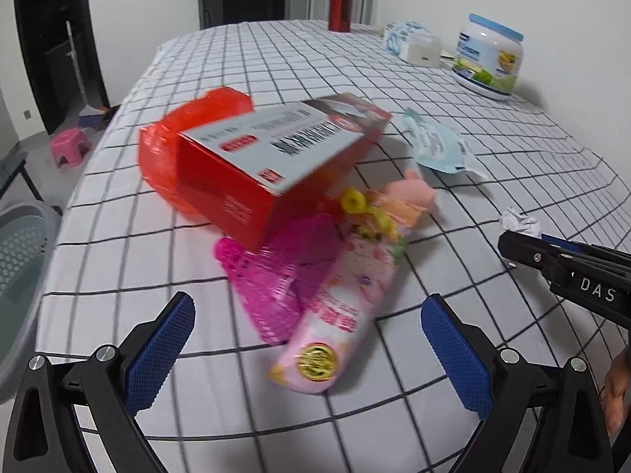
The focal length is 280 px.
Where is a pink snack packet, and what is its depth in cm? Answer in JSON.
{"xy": [335, 322], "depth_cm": 12.7}
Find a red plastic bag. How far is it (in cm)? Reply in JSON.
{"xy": [158, 139], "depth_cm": 15.6}
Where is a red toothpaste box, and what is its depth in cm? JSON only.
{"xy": [261, 170], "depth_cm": 10.4}
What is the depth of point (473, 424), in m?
0.103
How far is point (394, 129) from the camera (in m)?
0.301
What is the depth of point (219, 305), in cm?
15.1
